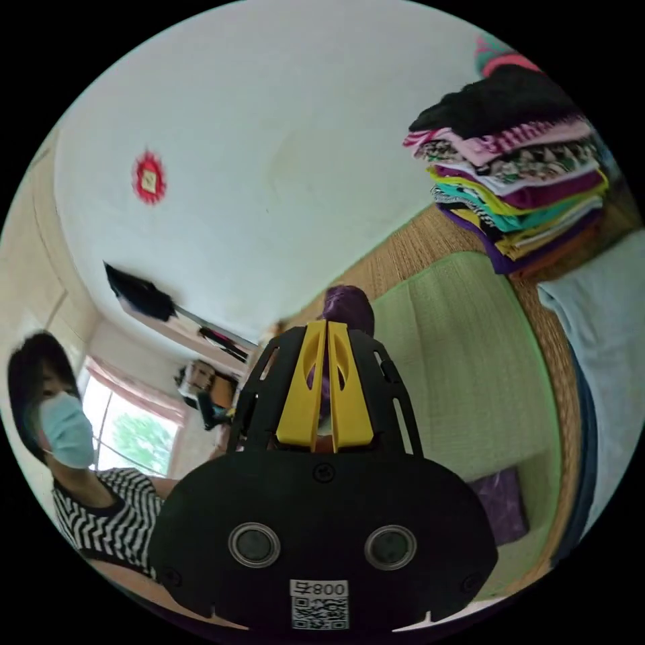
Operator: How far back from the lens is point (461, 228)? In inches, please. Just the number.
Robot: 18.3
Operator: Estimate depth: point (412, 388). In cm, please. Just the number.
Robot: 43.8
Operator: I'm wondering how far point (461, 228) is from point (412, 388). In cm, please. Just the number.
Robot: 52.6
